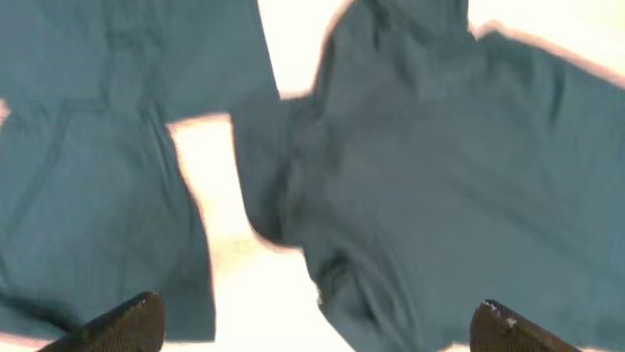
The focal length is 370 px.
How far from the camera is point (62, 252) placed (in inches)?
15.59

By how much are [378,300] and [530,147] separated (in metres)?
0.270

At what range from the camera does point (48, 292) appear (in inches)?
15.48

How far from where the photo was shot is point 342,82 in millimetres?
434

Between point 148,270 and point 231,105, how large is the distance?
0.205m

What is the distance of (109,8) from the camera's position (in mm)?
396

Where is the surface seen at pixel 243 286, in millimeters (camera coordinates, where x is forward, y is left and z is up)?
(417, 79, -126)

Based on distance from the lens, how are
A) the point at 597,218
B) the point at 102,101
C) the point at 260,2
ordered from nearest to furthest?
the point at 102,101, the point at 260,2, the point at 597,218

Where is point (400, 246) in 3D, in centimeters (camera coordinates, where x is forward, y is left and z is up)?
(43.4, -10.6, -8.5)

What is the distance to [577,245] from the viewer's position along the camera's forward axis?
17.85 inches

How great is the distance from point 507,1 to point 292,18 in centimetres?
27.2

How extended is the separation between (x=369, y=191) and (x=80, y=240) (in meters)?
0.325

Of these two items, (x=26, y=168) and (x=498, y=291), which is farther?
(x=498, y=291)

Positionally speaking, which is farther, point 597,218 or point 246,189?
point 597,218

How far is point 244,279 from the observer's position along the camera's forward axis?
0.418 meters

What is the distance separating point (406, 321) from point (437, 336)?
45mm

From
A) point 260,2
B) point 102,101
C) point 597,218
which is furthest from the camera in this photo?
point 597,218

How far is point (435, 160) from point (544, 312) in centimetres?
23.9

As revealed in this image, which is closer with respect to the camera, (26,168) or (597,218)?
(26,168)

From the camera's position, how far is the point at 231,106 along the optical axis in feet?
1.374

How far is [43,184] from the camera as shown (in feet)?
1.293

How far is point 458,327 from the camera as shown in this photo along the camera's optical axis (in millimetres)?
438

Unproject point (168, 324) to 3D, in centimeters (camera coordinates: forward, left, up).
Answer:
(40.3, 16.0, -16.5)
